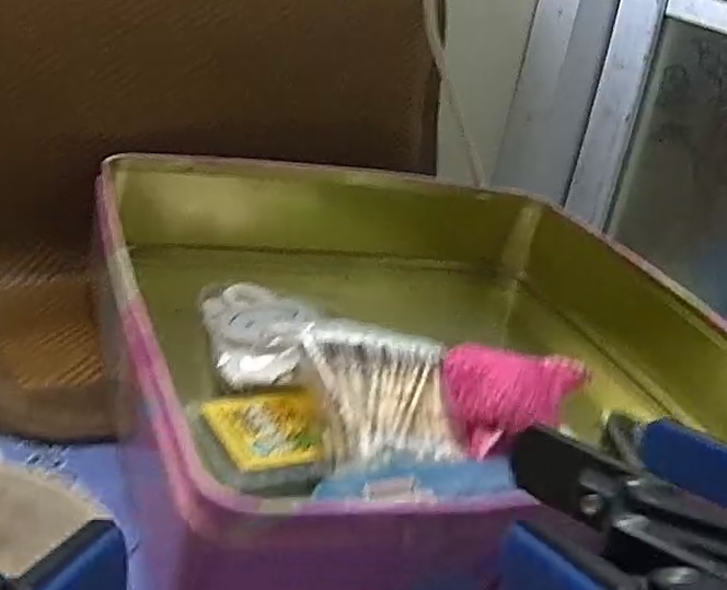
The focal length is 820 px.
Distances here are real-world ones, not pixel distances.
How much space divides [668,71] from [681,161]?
0.234 ft

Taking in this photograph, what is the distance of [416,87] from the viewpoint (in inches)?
21.73

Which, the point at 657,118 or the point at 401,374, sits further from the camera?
the point at 657,118

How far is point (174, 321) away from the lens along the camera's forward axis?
1.352 feet

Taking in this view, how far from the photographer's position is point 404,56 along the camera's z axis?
53.3cm

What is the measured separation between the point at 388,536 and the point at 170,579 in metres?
0.065

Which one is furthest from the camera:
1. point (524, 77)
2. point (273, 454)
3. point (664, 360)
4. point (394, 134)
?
point (524, 77)

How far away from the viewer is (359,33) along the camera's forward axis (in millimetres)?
506

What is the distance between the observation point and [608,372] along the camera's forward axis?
1.550ft

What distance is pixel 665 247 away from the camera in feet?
2.013

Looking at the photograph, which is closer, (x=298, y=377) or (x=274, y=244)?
(x=298, y=377)

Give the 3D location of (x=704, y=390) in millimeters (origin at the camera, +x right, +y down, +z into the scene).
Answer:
(184, 49, 413)

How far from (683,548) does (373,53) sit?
1.402ft

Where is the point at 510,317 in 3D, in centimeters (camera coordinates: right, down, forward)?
(9.6, 1.5, 52.8)

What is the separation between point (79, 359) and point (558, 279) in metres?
0.311

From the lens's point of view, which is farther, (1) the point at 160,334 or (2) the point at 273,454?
(1) the point at 160,334

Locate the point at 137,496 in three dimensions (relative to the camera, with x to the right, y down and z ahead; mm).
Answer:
(-80, 71, 275)

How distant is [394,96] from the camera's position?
21.43 inches

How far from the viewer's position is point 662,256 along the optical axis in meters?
0.617

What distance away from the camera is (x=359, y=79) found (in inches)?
20.53

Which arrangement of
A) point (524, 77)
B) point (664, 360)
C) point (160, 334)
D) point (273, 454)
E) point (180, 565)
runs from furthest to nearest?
point (524, 77), point (664, 360), point (160, 334), point (273, 454), point (180, 565)

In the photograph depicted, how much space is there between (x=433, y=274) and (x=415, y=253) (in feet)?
0.059

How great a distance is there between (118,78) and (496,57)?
320 millimetres
